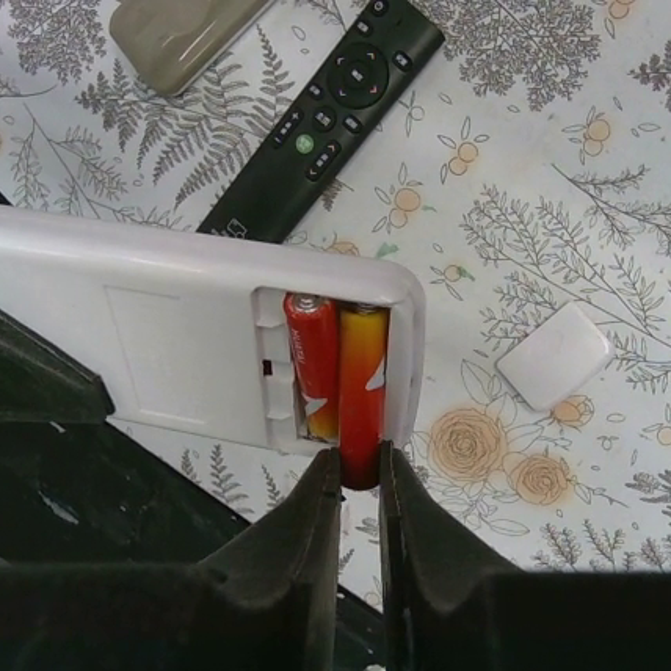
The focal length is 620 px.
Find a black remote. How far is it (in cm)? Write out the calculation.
Position in the image: (392, 39)
Endpoints: (292, 107), (351, 154)
Size in pixels = √((351 − 292)² + (154 − 107)²) = 75 px
True size ≈ 3.6 cm
Depth = focal length × true size / size in pixels = 620 × 3.6 / 75 = 29.8 cm
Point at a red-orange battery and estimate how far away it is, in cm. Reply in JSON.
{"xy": [312, 314], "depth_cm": 12.3}
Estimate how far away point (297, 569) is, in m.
0.08
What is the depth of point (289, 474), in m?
0.34
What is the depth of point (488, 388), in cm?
31.4
